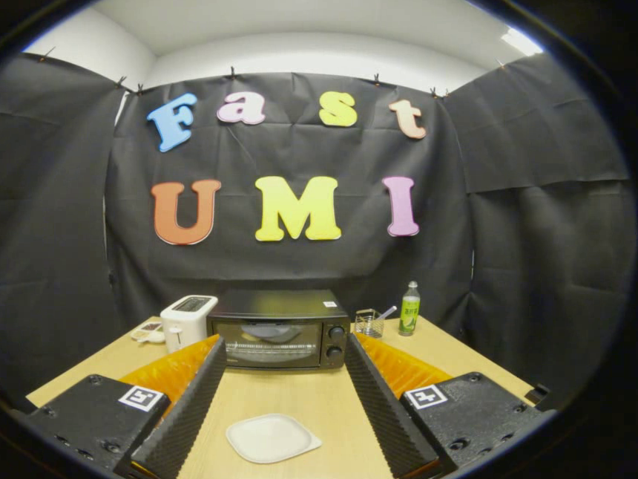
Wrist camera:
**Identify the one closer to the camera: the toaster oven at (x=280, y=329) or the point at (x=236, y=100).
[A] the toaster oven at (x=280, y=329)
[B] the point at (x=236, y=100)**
[A] the toaster oven at (x=280, y=329)

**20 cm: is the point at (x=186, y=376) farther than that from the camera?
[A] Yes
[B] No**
[B] No

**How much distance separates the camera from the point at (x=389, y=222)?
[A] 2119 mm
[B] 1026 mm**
[B] 1026 mm

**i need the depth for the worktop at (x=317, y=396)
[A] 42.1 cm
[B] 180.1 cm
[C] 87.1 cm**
[A] 42.1 cm

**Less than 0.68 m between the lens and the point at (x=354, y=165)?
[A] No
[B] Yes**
[A] No

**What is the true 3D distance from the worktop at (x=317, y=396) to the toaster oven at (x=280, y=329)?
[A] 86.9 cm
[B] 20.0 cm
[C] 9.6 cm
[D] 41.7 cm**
[B] 20.0 cm

